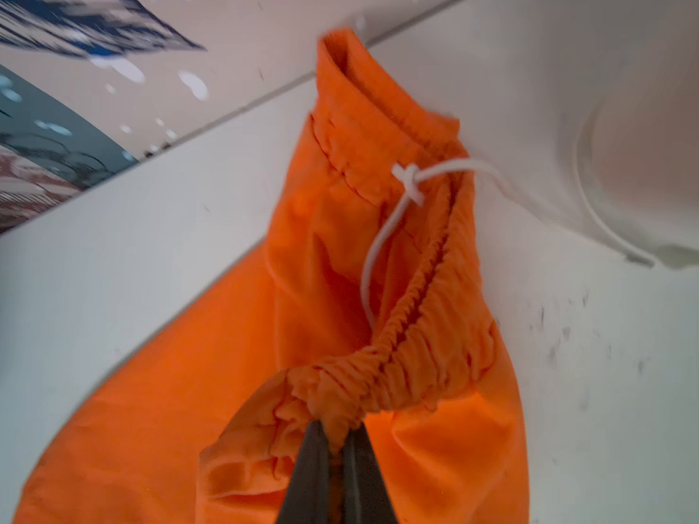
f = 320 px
Is the separation between the surface at (59,71) and the camera under 0.17 metres?
no
Is the separation between the surface at (13,299) and the camera under 0.25 metres?
no
Is the separation between the surface at (520,242) and the camera under 0.12 metres?
no
Is the separation between the surface at (447,89) and the camera under 0.4 metres?
yes
Is the separation between the surface at (106,429) and the camera under 0.6 metres?
yes
